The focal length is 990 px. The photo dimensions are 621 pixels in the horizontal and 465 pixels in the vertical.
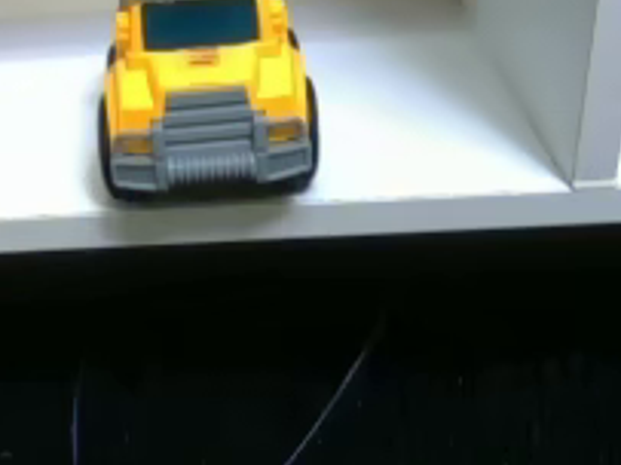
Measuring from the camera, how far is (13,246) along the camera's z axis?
0.972ft

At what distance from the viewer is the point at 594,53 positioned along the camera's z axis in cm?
28.3

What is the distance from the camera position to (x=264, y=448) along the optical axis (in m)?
0.339

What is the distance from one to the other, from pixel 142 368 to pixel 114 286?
6.2 cm

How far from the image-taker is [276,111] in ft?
0.892

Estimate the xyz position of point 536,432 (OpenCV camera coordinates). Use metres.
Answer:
(0.076, 0.069, 0.349)

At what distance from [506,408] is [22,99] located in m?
0.211

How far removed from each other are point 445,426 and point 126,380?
0.391ft

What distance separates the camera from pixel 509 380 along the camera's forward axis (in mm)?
373

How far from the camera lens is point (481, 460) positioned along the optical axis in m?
0.336

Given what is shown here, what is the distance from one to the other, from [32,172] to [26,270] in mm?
139

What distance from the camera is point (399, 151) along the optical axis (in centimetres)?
32.4

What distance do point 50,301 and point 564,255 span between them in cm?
22.3

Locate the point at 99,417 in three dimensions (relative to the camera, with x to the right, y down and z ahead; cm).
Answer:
(-7.8, 6.8, 35.4)

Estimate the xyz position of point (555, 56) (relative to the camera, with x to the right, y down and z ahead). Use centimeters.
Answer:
(7.1, -5.2, 31.5)

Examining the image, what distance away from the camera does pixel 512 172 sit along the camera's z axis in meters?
0.309

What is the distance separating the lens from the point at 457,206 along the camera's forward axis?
0.981 ft

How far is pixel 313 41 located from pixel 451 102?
0.082 meters
